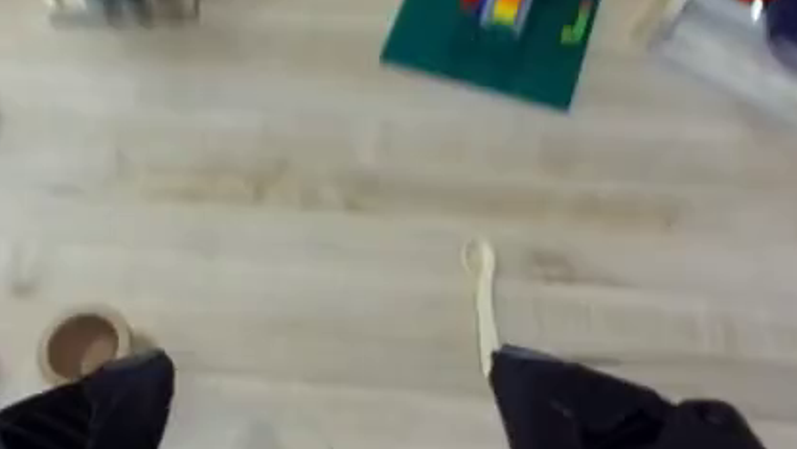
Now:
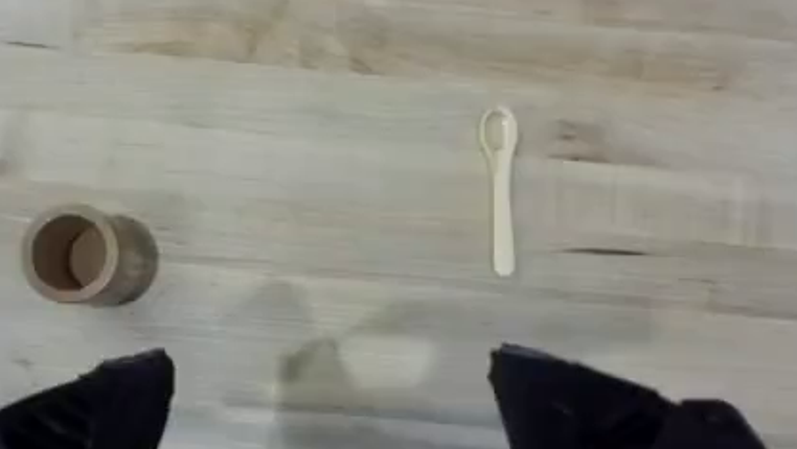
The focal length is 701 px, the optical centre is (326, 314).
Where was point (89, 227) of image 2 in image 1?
[102, 328]
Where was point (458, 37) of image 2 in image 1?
[437, 185]
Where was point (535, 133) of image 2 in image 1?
[511, 260]
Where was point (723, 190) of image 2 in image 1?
[687, 307]
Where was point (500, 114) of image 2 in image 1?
[479, 243]
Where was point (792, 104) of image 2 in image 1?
[734, 236]
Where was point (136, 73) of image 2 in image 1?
[157, 213]
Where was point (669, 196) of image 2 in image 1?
[639, 312]
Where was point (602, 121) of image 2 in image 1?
[569, 250]
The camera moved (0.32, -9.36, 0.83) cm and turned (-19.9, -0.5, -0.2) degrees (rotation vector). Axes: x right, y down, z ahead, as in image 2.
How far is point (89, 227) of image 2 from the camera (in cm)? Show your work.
Same point in image 1: (102, 328)
Lens distortion: small
With the camera's turn undone = (102, 328) rotated by (19.9, 0.5, 0.2) degrees = (97, 75)
Disparity in y = 75 - 227 = -152 px
Pixels from centre = 75 - 314 = -239 px
Depth = (focal length * move down - pixels from centre * move ahead) / disparity = (701 * (-9.36) - (-239) * 0.83) / (-152) = (-6561.36 - (-198.37)) / (-152) = -6362.99 / (-152) = 41.9 cm
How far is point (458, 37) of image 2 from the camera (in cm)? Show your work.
Same point in image 1: (437, 185)
Lens distortion: small
With the camera's turn undone = (437, 185) rotated by (19.9, 0.5, 0.2) degrees = (460, -96)
Disparity in y = -96 - 37 = -133 px
Pixels from centre = -96 - 314 = -410 px
Depth = (focal length * move down - pixels from centre * move ahead) / disparity = (701 * (-9.36) - (-410) * 0.83) / (-133) = (-6561.36 - (-340.3)) / (-133) = -6221.06 / (-133) = 46.8 cm
